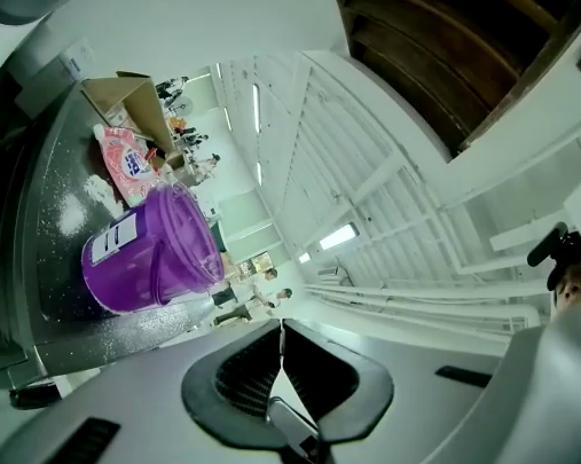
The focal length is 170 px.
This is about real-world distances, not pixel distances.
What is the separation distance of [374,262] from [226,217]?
392.9cm

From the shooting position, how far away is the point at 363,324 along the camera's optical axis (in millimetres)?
2306

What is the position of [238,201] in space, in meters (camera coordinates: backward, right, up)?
(-4.856, -1.496, 0.909)

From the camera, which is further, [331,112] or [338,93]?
[331,112]

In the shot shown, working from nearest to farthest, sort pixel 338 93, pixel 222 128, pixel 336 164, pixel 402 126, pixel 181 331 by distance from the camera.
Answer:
pixel 181 331 < pixel 402 126 < pixel 338 93 < pixel 336 164 < pixel 222 128

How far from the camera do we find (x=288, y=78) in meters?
2.139

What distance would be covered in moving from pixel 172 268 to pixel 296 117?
3068 mm

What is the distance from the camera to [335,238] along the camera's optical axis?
2548 millimetres

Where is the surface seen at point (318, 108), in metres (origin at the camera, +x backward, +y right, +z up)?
(-2.079, 0.397, 1.691)

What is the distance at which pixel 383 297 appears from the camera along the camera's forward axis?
2.037 metres

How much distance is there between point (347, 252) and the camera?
3044mm

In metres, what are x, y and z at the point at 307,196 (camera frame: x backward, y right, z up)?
(-3.631, 0.368, 0.754)

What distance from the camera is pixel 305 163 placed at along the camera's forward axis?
3121mm

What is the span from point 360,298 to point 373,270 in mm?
472

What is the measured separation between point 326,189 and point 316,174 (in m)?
0.321

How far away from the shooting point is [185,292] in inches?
7.99

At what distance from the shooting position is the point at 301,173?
11.210ft

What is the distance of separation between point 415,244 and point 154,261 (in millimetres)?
2116

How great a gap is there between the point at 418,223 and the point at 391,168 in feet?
2.020

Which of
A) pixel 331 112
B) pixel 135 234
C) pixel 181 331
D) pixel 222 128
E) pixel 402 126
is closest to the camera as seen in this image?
pixel 135 234

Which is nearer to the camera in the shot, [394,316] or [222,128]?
[394,316]

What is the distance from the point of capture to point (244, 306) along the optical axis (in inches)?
120.10

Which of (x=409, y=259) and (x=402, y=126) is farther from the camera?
(x=409, y=259)
